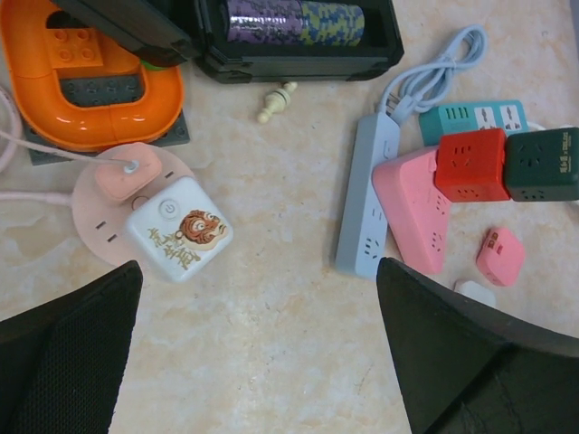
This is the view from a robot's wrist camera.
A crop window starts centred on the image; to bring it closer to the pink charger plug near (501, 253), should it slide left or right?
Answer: right
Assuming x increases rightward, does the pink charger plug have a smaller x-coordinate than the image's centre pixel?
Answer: no
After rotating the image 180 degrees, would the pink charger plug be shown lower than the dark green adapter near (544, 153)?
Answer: no
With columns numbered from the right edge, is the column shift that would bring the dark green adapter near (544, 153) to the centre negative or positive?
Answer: positive
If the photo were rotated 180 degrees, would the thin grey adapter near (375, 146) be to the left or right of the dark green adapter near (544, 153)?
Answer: right
